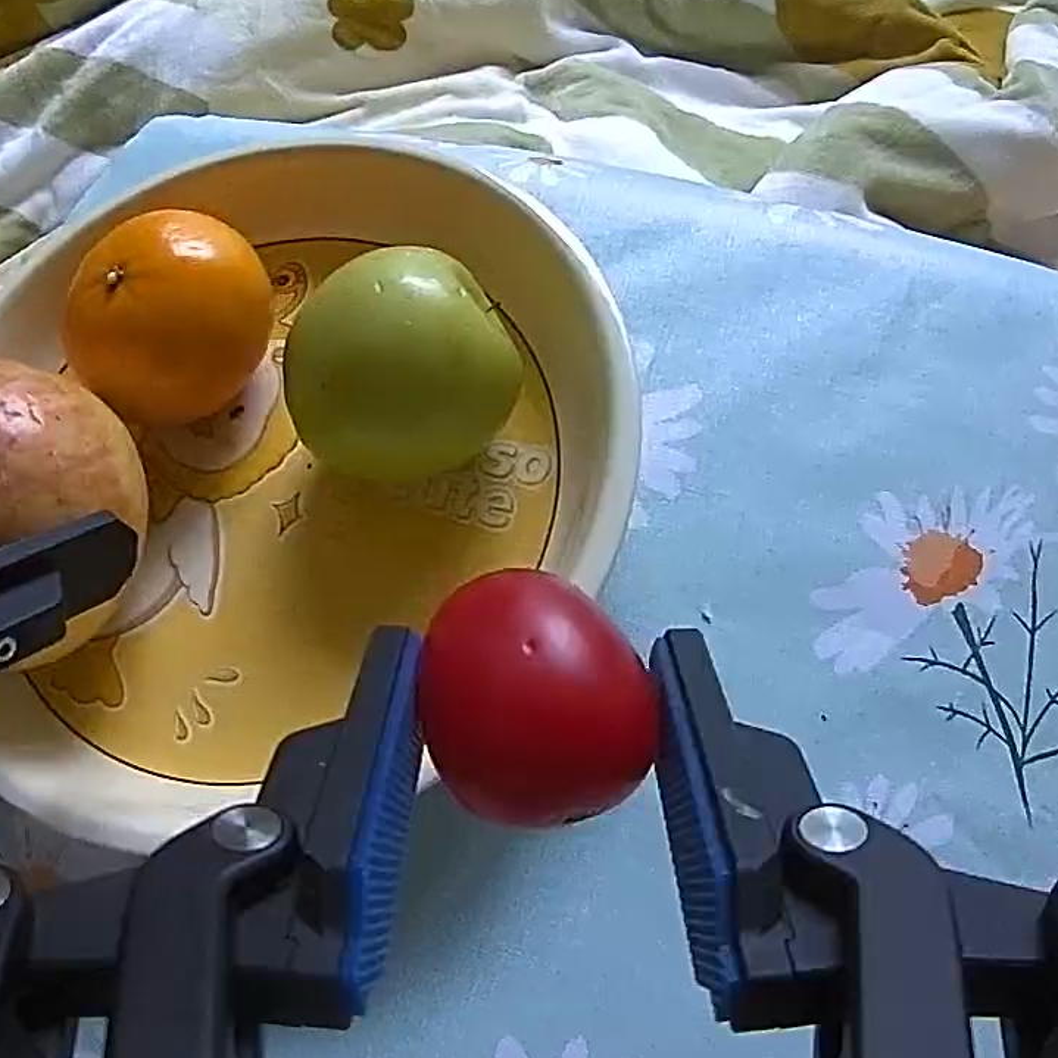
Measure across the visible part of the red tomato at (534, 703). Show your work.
Real span: about 3.3 cm
Edges: (476, 580), (587, 816)
Span in the image = sqrt((587 - 476)^2 + (816 - 580)^2) = 261 px
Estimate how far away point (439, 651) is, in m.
0.112
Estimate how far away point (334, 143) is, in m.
0.252
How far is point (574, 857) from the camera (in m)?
0.181
